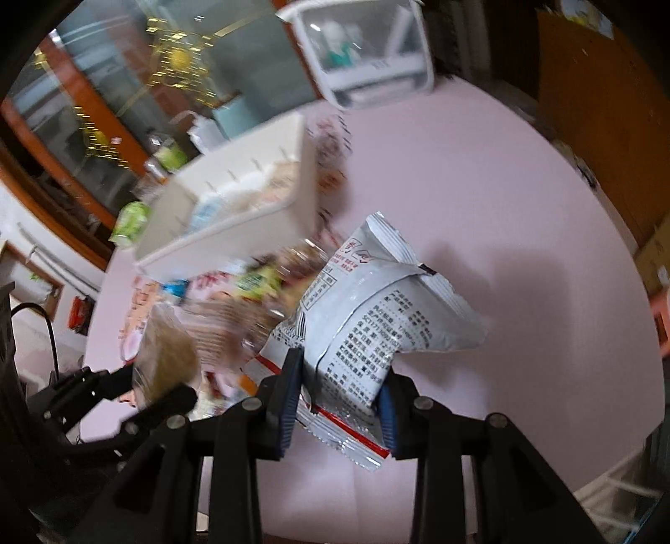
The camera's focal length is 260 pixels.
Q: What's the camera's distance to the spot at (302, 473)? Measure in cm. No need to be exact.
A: approximately 19 centimetres
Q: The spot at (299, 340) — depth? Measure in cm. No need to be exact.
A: approximately 12 centimetres
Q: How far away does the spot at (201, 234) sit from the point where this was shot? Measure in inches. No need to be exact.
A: approximately 11 inches
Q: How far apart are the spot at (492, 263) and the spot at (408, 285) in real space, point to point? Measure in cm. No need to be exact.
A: approximately 18 centimetres
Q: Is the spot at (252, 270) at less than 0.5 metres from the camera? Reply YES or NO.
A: YES
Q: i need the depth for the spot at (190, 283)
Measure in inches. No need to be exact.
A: approximately 14 inches
